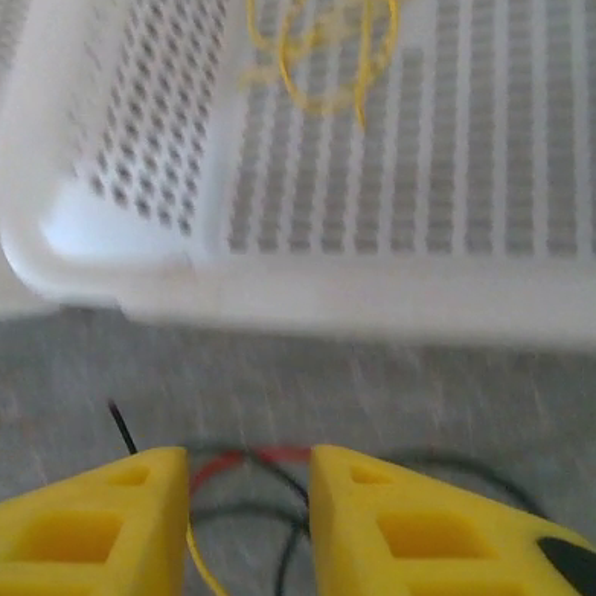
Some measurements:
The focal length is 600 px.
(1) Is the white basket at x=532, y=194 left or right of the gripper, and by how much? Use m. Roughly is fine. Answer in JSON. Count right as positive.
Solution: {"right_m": 0.12}
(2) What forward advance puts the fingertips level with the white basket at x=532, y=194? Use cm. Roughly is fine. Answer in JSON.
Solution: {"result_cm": 16}
